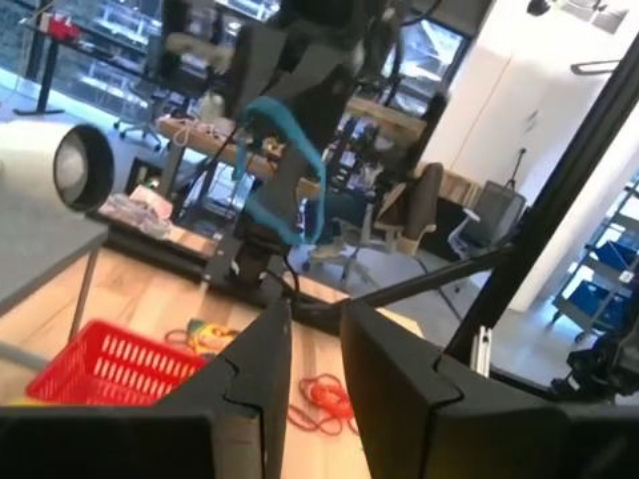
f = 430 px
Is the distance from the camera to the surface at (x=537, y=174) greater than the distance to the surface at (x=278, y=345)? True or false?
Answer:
true
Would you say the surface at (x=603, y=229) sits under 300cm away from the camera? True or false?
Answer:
false
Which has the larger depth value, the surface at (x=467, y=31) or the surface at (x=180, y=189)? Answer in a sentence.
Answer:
It's the surface at (x=467, y=31).
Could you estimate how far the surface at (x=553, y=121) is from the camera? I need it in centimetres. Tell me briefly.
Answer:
Somewhere near 395cm.
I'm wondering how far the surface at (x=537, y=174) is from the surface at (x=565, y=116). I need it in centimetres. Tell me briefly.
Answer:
53cm or so.
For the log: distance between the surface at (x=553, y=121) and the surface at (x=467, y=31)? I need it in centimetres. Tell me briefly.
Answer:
approx 110cm
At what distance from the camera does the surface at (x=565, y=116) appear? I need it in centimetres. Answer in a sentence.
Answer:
The camera is 393cm from the surface at (x=565, y=116).
